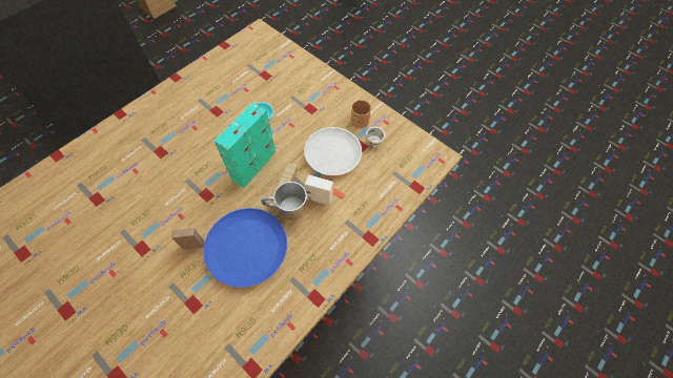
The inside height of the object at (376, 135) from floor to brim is 2.9cm.
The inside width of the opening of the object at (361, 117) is 5.2cm.
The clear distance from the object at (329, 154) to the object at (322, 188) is 4.8cm.
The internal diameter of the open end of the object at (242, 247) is 19.2cm.
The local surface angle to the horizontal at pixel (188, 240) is 89 degrees.
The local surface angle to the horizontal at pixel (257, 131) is 90 degrees.
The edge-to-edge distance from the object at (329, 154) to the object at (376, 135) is 2.1cm.
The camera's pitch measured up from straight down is 28 degrees.
